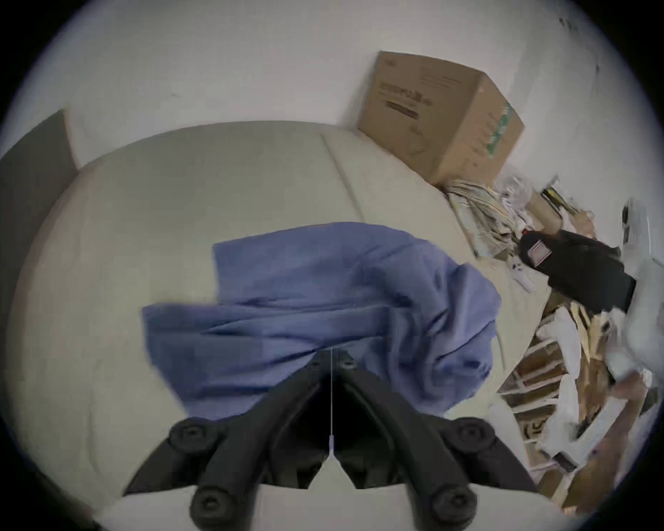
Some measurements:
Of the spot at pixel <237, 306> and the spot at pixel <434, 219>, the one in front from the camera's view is the spot at pixel <237, 306>.
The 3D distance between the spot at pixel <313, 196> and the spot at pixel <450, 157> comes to 56.6 centimetres.
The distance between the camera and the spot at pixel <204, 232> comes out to 27.3 centimetres.
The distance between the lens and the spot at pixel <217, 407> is 13.7 centimetres.
